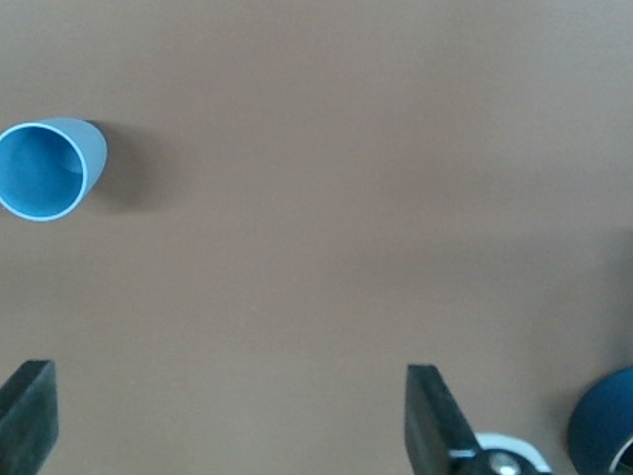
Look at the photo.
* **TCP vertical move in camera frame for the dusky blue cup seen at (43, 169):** Up
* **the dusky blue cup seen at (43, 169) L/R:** Left
